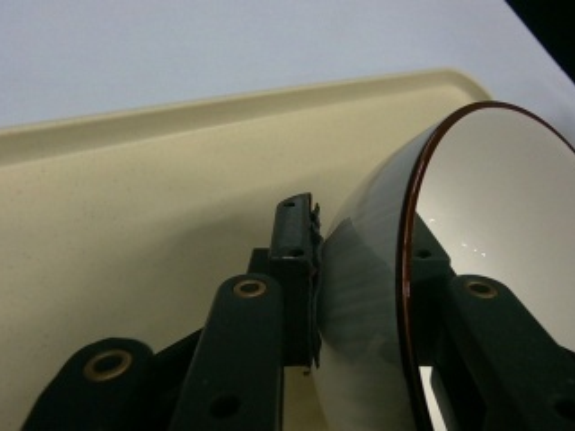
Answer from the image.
The depth at the point at x=532, y=241 is 168 mm.
The point at x=33, y=349 sits 121 mm from the camera.
Relative to the camera, the point at x=45, y=218 sits at a depth of 139 mm.
Weighing the point at x=347, y=340 against the point at x=291, y=65 for camera distance, the nearer is the point at x=347, y=340.
The range from the camera to the point at x=54, y=81 is 167 mm.
The actual distance between the point at x=347, y=340 and the point at x=291, y=65 is close to 192 mm.
The point at x=356, y=51 is at a depth of 269 mm.
